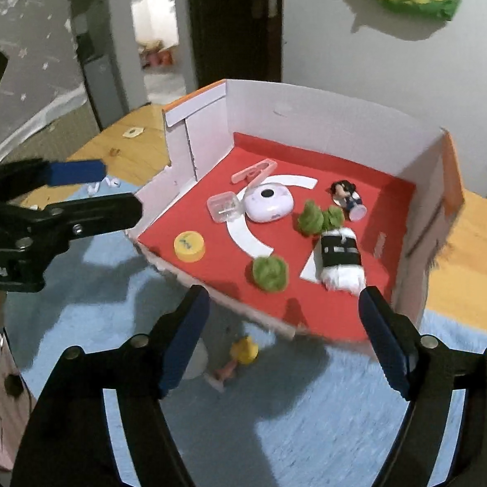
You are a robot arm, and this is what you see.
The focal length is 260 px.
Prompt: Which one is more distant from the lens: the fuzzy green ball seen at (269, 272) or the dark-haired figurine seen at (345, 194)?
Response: dark-haired figurine

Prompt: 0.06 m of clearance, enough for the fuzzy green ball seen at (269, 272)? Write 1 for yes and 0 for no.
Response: 1

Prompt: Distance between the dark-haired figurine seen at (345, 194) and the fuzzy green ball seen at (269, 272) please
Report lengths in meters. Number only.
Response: 0.117

